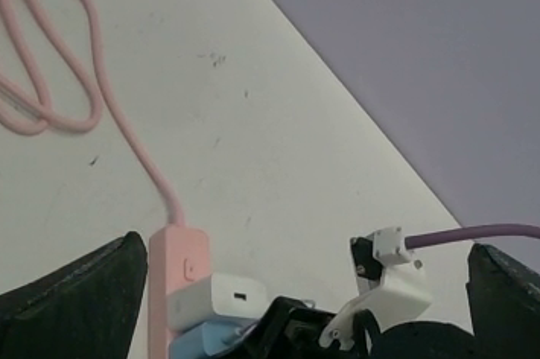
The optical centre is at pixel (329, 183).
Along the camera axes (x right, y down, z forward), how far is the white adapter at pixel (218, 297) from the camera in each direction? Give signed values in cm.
[-7.9, 8.1, 42.6]
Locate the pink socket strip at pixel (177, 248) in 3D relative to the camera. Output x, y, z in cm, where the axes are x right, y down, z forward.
[-12.4, 5.3, 48.4]
